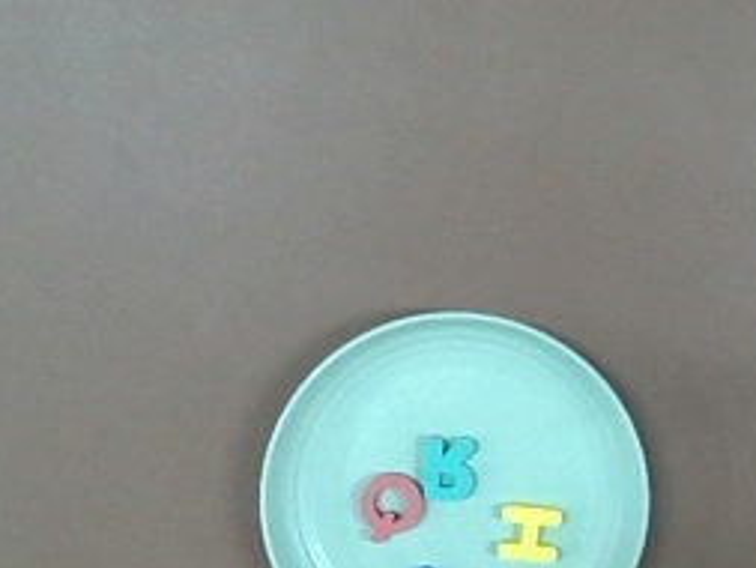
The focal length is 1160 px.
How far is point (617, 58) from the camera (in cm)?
58.7
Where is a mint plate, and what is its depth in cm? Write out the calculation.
Location: (455, 387)
Edges: (261, 500), (649, 500)
Apparent size = 649 - 261 = 388 px
Actual size ≈ 20.1 cm
Depth = focal length × actual size / apparent size = 1160 × 20.1 / 388 = 60.1 cm
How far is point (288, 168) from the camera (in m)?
0.587
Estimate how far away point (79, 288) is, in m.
0.591
